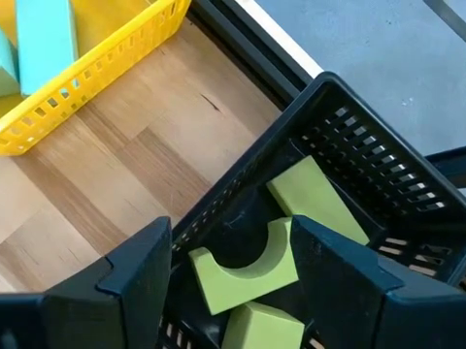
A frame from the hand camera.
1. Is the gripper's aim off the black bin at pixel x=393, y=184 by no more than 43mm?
No
